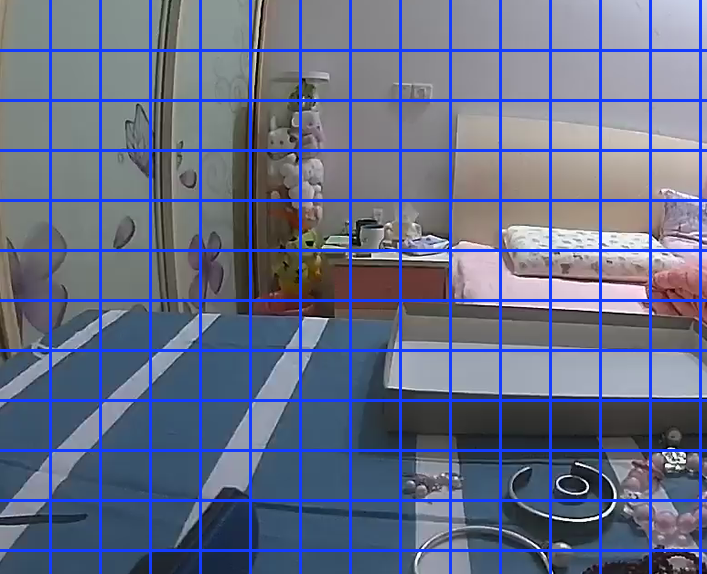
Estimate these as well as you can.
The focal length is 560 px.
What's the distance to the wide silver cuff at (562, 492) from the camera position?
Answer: 0.30 metres
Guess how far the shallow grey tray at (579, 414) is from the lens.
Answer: 0.36 metres
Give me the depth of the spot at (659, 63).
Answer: 2.14 metres
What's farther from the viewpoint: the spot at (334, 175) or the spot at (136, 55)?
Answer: the spot at (334, 175)
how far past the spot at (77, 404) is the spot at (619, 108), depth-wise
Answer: 1.79 metres
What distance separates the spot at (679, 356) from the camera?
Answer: 0.51 metres
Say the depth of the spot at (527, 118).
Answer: 2.28 metres
